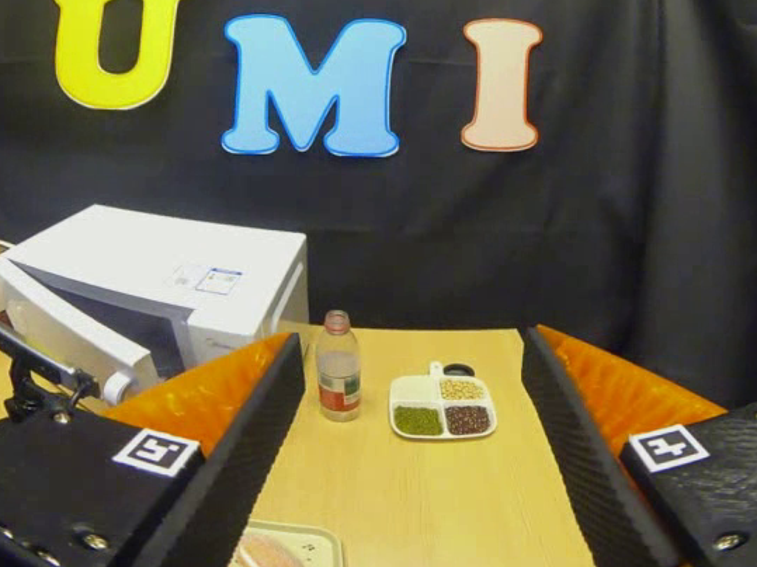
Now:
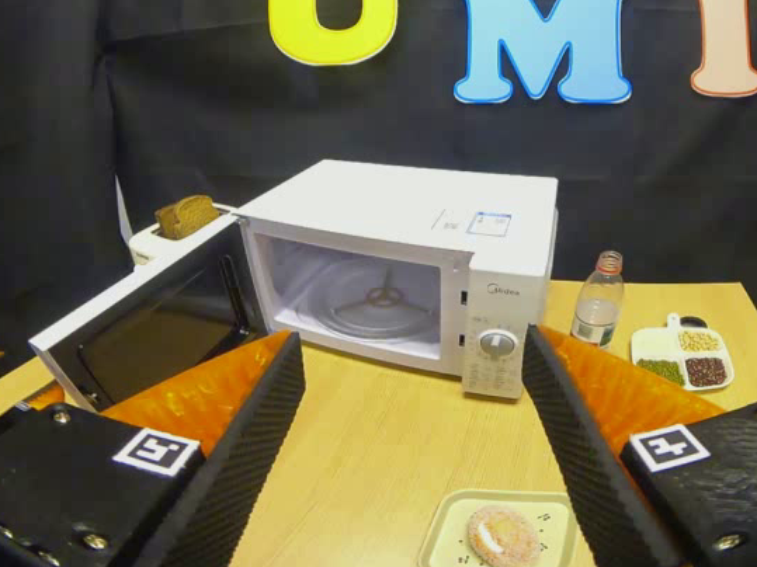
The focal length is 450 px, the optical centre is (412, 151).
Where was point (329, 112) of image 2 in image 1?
[106, 155]
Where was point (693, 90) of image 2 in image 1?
[463, 144]
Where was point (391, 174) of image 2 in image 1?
[144, 225]
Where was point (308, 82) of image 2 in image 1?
[88, 122]
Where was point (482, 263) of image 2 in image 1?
[199, 319]
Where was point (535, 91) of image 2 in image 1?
[301, 144]
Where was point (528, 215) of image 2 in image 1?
[256, 273]
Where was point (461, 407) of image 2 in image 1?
hidden
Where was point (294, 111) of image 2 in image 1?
[75, 151]
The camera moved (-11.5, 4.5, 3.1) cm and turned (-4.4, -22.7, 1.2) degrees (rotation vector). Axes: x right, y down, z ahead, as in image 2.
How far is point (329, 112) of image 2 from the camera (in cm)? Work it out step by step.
In image 1: (106, 155)
Lens distortion: too large to triangulate
Estimated depth ≈ 92.4 cm
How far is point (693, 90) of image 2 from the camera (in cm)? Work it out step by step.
In image 1: (463, 144)
Lens distortion: too large to triangulate
Estimated depth ≈ 74.3 cm
